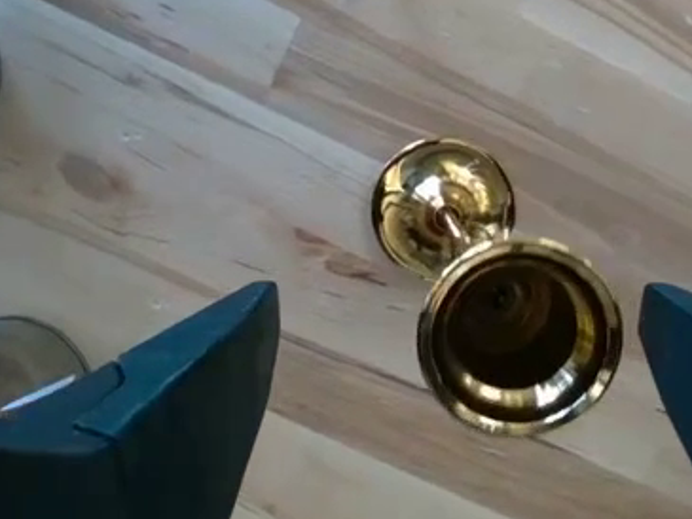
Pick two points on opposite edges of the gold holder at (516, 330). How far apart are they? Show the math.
Physical span: about 2.7 cm
Edge pixels: (416, 340), (546, 239)
Span in the image = sqrt((546 - 416)^2 + (340 - 239)^2) = 165 px
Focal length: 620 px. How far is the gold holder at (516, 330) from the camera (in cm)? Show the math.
Depth = focal length * physical span / span in the image = 620 * 2.7 / 165 = 10.1 cm
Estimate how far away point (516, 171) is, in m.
0.289
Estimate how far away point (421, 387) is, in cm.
30.0
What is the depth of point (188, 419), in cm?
7.1
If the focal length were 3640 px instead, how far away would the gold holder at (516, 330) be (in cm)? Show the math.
Depth = focal length * physical span / span in the image = 3640 * 2.7 / 165 = 59.6 cm
